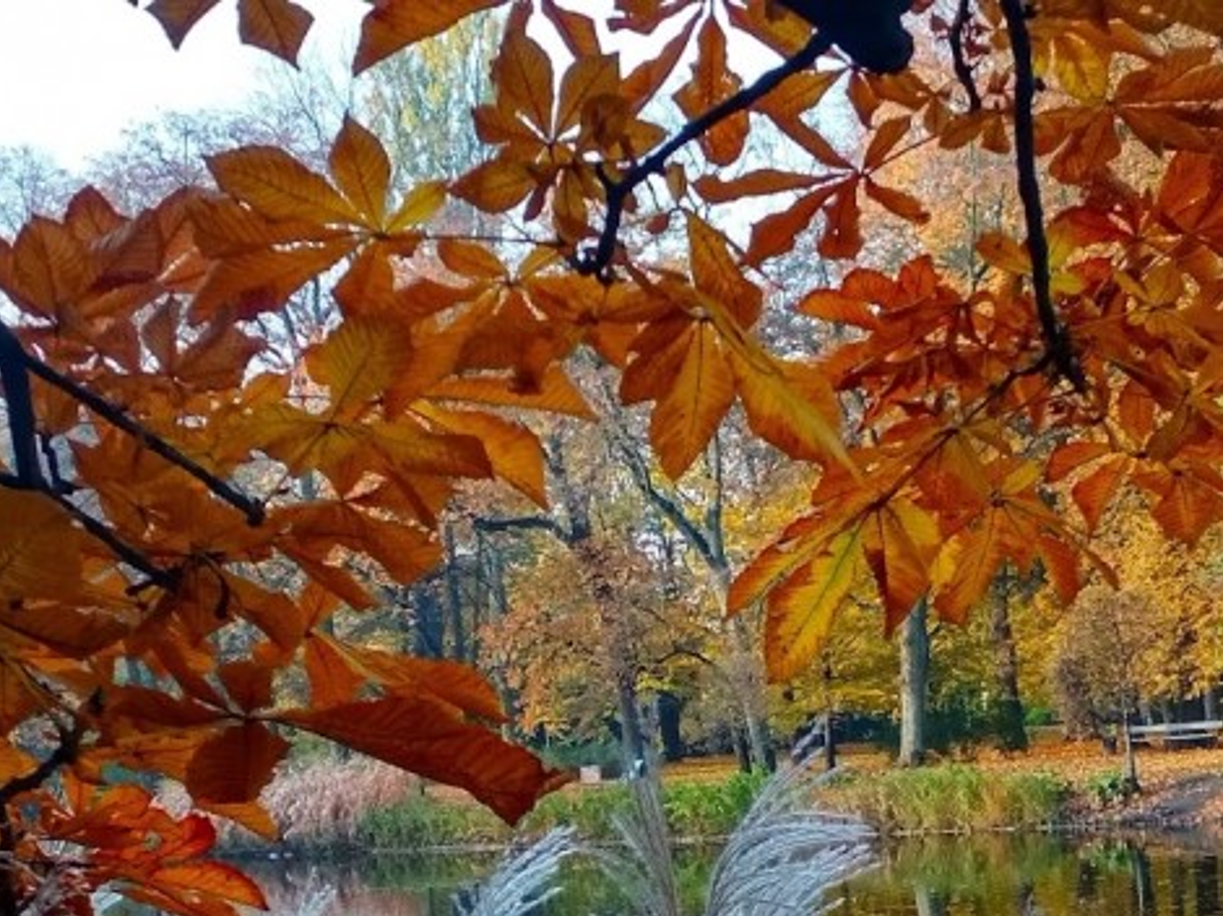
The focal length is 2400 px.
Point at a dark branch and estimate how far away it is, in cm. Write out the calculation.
Location: (677, 141)
Edges: (568, 261), (820, 29)
Span in pixels = sqrt((820 - 568)^2 + (261 - 29)^2) = 343 px
Actual span ≈ 15.4 cm
Distance from the camera = focal length * actual span / span in pixels = 2400 * 15.4 / 343 = 107.8 cm
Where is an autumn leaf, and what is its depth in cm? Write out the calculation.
Location: (438, 748)
Edges: (282, 714), (552, 787)
Span in pixels = sqrt((552 - 282)^2 + (787 - 714)^2) = 280 px
Actual span ≈ 11.9 cm
Distance from the camera = focal length * actual span / span in pixels = 2400 * 11.9 / 280 = 102.0 cm
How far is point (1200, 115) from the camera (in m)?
1.155
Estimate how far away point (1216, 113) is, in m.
1.155
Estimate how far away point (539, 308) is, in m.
1.088
